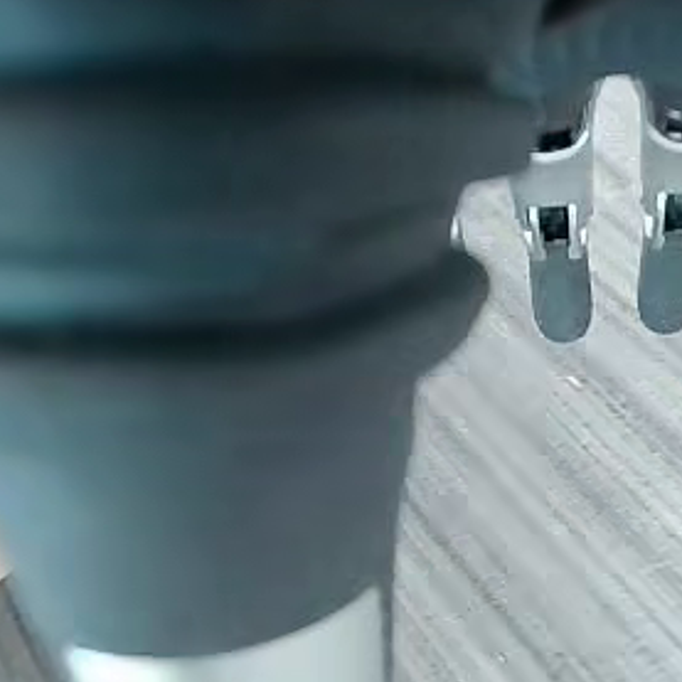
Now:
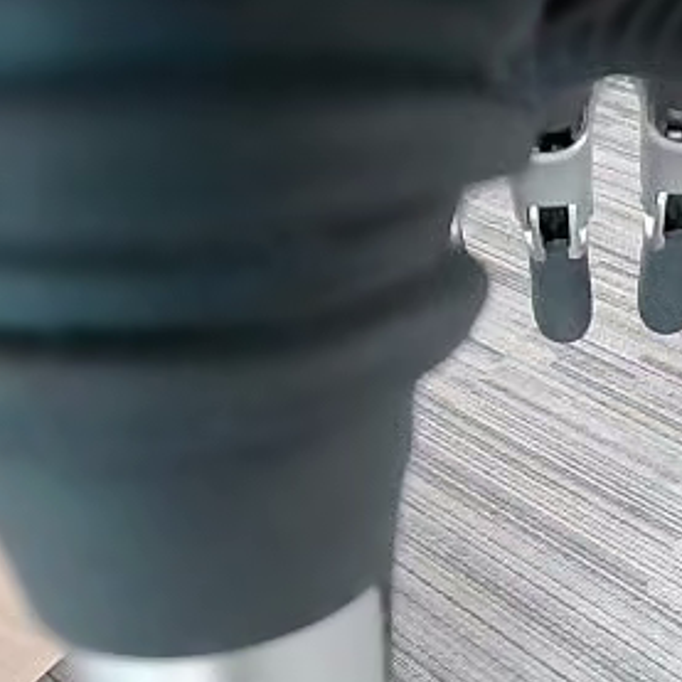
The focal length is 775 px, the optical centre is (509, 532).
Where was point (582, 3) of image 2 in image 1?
on the gripper
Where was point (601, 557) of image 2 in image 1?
out of view
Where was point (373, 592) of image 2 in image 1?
on the gripper
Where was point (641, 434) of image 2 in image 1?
out of view
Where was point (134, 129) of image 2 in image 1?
on the gripper
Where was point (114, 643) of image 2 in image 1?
on the gripper
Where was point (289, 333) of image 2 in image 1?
on the gripper
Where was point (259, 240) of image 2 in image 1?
on the gripper
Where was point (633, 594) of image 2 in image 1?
out of view
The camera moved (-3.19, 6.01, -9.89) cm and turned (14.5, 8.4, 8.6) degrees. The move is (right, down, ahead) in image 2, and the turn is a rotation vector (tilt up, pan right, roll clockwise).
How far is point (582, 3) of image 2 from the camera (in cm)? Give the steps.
Same point in image 1: it moves with the camera, so can't triangulate
Depth by eye ≈ 6.3 cm
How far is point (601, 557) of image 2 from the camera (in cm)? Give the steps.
Same point in image 1: out of view, so can't triangulate
Depth by eye ≈ 73.8 cm
